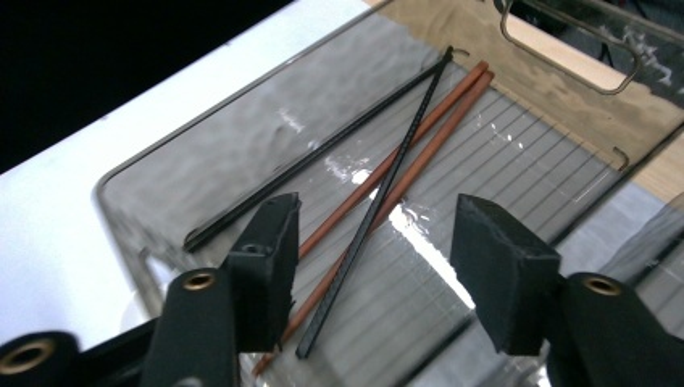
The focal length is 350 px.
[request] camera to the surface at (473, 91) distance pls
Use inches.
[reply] I'd say 9.9 inches.
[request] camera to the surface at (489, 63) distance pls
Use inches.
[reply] I'd say 10.1 inches.
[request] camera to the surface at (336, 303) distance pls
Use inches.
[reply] I'd say 7.8 inches.
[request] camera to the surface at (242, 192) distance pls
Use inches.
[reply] I'd say 9.5 inches.
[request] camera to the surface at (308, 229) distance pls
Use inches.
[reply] I'd say 8.8 inches.
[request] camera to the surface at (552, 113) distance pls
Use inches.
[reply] I'd say 9.2 inches.
